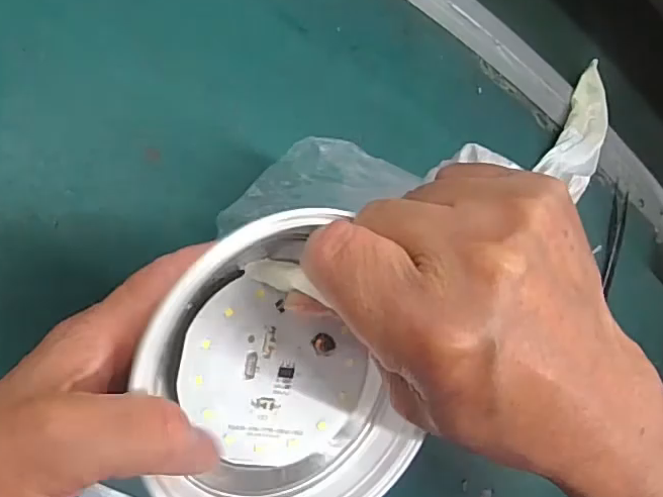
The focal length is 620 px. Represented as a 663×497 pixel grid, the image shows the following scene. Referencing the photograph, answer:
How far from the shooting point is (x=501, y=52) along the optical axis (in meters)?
0.462

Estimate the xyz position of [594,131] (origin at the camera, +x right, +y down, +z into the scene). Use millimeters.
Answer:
(238, -96, 503)

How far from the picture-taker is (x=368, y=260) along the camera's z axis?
16.8 cm

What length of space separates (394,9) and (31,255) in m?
0.292

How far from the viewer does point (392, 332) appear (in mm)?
161

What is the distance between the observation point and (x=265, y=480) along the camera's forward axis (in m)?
0.226

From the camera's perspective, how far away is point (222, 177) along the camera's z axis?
0.348m

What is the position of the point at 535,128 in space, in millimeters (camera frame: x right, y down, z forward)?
(171, -91, 478)

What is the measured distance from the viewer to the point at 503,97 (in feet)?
1.514

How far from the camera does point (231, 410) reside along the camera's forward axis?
0.223m

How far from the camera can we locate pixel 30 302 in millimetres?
290

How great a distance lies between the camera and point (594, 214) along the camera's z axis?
514 mm

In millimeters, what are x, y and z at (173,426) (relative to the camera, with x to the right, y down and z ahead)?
(-40, 48, 158)
